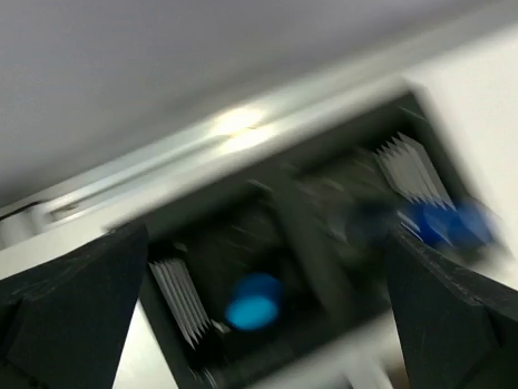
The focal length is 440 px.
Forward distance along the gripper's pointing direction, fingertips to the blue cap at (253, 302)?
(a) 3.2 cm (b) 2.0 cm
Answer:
b
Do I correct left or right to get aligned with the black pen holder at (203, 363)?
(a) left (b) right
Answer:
a
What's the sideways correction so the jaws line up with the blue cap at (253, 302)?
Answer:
left 0.9 cm
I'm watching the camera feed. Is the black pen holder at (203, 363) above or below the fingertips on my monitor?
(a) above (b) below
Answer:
b
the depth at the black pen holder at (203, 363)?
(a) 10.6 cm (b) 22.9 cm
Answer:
b
